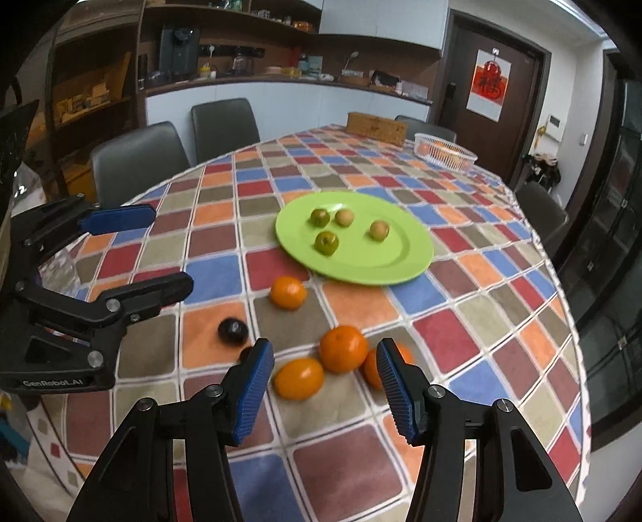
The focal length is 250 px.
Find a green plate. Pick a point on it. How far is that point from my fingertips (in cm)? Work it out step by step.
Where the fingertips would meet: pixel (326, 345), depth ≈ 12.9 cm
Green plate: pixel (409, 257), depth ≈ 30.8 cm
Ahead = object depth - fingertip depth = 30.8 - 12.9 = 17.9 cm
Right of the fingertips ≈ 10.9 cm
Down from the fingertips ≈ -6.1 cm
Straight-line distance = sqrt(ahead^2 + right^2 + down^2) = sqrt(17.9^2 + 10.9^2 + (-6.1)^2) = 21.8 cm
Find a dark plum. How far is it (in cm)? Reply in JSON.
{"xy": [233, 331], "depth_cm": 19.4}
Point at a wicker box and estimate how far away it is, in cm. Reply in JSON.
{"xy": [377, 127], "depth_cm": 86.7}
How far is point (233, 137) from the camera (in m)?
1.005
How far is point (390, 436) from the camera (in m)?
0.162
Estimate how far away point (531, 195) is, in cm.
60.5
